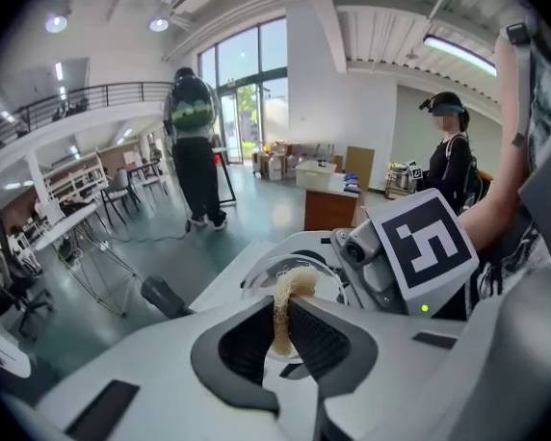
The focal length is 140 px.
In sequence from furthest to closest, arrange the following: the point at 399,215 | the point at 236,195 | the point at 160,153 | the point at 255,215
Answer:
the point at 160,153, the point at 236,195, the point at 255,215, the point at 399,215

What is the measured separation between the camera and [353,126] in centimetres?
268.1

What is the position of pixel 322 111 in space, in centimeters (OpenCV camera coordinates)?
(104.8, -251.5, 278.7)

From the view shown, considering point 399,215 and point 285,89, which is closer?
point 399,215

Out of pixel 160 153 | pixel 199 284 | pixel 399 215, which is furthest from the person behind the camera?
pixel 160 153

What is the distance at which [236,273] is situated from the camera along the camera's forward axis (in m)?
0.41

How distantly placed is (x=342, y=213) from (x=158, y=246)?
1767mm

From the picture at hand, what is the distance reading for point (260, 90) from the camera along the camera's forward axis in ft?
10.98

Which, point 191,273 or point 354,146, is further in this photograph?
point 354,146

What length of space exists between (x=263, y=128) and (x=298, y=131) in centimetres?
123.3

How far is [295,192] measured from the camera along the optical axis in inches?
96.60

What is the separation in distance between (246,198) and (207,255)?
1.24 meters

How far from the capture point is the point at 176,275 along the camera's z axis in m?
0.98

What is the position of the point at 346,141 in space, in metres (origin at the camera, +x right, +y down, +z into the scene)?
(1.609, -1.835, 2.894)

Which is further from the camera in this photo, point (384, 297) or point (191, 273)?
point (191, 273)

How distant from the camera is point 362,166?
2975 millimetres

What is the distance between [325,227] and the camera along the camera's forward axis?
1.22 meters

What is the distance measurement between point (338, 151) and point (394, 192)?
159.3 centimetres

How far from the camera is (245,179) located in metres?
3.23

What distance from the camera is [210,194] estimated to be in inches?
52.77

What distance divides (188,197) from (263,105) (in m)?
3.84

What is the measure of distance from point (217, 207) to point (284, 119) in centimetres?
345.9

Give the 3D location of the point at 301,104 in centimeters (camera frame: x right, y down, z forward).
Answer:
(60.5, -275.8, 288.6)
